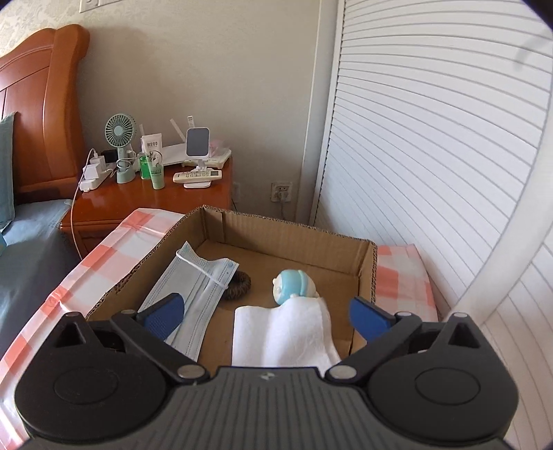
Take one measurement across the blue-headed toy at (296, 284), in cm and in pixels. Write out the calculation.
True span ≈ 4.6 cm
Endpoints: (273, 289), (312, 281)
Span in the image = √((312 - 273)² + (289 - 281)²) = 40 px
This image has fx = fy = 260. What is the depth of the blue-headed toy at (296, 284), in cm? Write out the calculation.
Distance from the camera = focal length × true span / span in the image = 260 × 4.6 / 40 = 29.9 cm
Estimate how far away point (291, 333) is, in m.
0.249
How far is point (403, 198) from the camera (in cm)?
46.1
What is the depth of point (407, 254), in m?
0.409
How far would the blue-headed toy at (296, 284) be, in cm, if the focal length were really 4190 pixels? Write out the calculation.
Distance from the camera = focal length × true span / span in the image = 4190 × 4.6 / 40 = 481.9 cm
